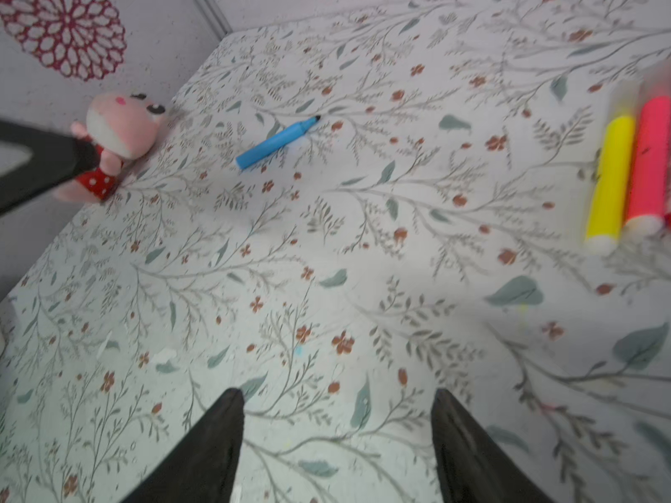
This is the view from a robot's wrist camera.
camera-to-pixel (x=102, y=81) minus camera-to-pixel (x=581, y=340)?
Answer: 379 mm
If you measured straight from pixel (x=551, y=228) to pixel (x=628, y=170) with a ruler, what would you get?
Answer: 55 mm
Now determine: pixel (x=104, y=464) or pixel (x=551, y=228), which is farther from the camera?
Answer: pixel (x=104, y=464)
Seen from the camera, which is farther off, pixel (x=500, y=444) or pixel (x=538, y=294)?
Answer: pixel (x=538, y=294)
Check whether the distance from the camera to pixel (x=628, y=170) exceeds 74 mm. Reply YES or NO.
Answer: YES
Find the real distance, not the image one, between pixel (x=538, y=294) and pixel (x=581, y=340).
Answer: 31 mm
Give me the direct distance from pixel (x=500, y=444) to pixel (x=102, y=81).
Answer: 778 mm
